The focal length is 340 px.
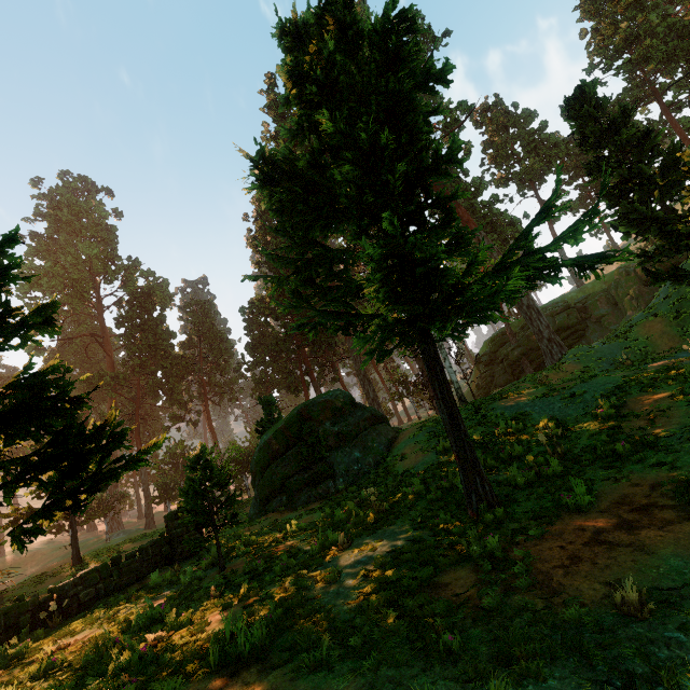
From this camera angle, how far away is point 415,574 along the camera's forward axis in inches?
201

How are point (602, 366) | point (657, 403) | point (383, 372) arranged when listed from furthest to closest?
point (383, 372) > point (602, 366) > point (657, 403)

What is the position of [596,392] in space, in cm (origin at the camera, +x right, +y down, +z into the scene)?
(882, 168, 1209)

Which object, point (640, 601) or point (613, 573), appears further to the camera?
point (613, 573)

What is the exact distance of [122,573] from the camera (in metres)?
12.2

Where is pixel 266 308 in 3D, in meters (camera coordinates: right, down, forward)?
(-8.47, -3.91, 37.38)

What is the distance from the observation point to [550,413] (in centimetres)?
1238

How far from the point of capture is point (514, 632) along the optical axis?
11.3 ft

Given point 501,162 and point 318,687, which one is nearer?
point 318,687

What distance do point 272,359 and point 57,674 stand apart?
130ft

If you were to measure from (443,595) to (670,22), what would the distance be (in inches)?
2269

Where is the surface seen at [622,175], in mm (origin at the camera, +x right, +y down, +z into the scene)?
(14271, -8729, 17734)

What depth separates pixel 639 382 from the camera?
11367 millimetres

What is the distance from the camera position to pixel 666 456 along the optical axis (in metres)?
7.29

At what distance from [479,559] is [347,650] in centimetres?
241

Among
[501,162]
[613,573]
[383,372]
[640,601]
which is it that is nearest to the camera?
[640,601]

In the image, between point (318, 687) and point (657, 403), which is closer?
point (318, 687)

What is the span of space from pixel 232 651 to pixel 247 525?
1350 centimetres

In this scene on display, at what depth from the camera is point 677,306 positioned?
70.3ft

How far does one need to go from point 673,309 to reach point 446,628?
26889mm

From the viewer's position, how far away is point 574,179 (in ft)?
164

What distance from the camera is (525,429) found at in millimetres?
12023

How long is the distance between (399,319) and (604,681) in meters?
4.40
